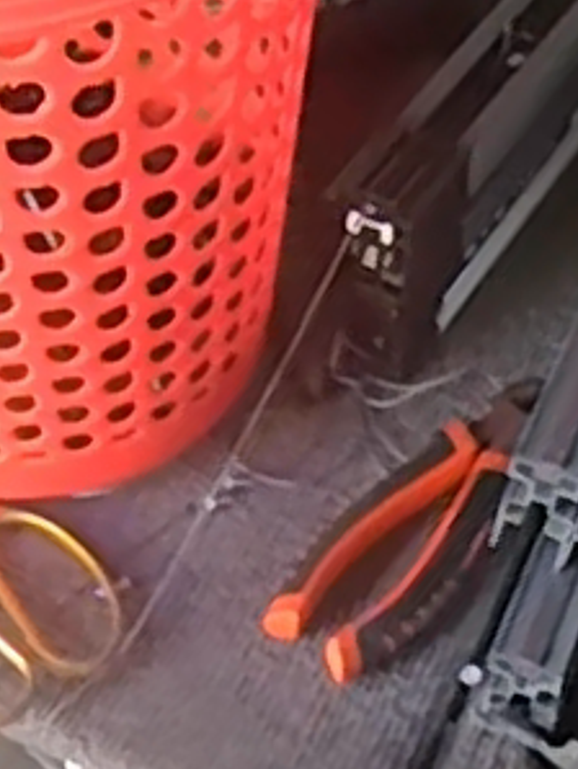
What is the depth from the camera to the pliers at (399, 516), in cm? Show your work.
Opposite edges: (275, 642), (536, 380)
Actual size across the view ≈ 13.3 cm
Apparent size = √((536 - 275)² + (642 - 380)²) = 370 px
Focal length ≈ 1470 px
Depth = focal length · actual size / apparent size = 1470 · 13.3 / 370 = 52.8 cm
